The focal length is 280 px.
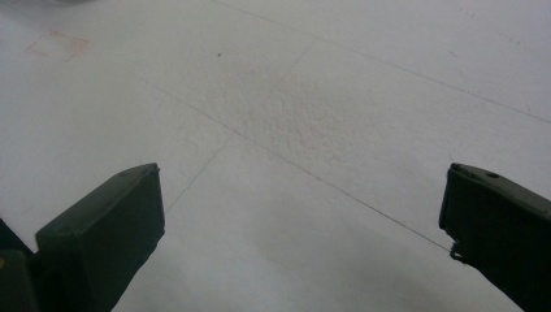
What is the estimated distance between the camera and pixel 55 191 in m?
0.16

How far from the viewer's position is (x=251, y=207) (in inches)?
5.78

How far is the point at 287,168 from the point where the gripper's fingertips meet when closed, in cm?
4.4

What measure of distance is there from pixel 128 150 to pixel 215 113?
0.06 m

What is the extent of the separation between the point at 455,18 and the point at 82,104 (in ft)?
0.89

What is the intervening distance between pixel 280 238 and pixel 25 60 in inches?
9.25

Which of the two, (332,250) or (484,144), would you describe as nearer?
(332,250)

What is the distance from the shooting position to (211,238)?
0.14 m

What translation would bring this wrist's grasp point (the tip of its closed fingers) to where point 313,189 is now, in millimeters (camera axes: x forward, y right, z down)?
(37, 12, 11)

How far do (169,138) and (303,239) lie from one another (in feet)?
0.32

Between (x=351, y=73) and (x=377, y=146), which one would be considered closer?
(x=377, y=146)

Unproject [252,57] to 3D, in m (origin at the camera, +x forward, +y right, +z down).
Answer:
(0.199, -0.016, -0.069)

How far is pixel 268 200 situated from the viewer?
0.485 feet

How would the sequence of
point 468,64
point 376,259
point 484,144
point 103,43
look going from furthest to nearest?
point 103,43 > point 468,64 > point 484,144 > point 376,259

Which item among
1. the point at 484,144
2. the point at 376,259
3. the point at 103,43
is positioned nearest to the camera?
the point at 376,259

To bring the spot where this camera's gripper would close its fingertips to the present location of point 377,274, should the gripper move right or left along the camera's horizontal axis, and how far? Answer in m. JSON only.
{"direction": "right", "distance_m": 0.038}

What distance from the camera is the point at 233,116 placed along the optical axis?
17.5cm

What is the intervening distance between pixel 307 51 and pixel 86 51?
0.550 ft

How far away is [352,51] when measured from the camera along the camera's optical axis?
0.20 meters

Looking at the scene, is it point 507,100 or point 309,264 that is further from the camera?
point 507,100

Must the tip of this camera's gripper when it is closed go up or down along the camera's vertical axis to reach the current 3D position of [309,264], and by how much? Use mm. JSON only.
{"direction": "down", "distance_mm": 44}

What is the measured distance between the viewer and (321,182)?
15.1 cm

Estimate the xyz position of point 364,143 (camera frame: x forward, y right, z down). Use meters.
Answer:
(0.161, 0.051, -0.007)

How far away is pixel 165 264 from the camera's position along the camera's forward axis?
135 millimetres

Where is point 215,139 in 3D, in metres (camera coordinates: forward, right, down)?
(0.168, -0.036, -0.009)

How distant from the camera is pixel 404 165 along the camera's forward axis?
0.502 feet

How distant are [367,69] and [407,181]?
0.08 meters
